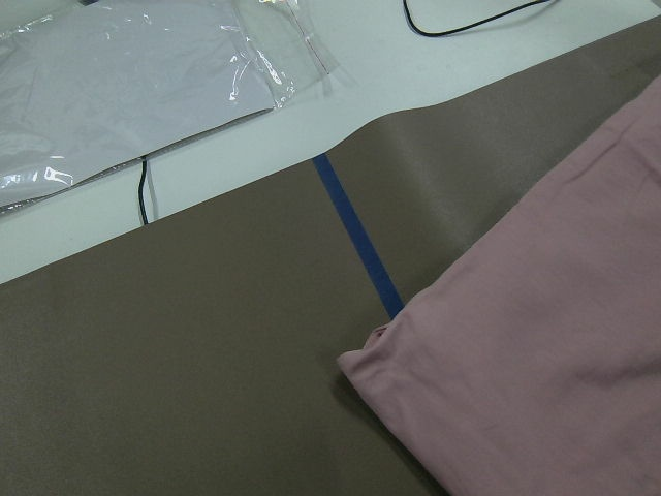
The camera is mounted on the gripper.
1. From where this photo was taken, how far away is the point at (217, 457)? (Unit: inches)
around 9.7 inches
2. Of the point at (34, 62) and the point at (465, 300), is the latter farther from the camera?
no
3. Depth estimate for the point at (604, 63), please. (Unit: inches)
around 13.0 inches
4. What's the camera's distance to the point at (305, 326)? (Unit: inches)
around 10.7 inches
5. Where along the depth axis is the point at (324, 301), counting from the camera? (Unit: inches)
around 10.9 inches
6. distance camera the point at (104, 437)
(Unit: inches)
around 10.2 inches
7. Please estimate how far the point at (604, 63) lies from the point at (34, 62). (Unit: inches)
around 24.1 inches
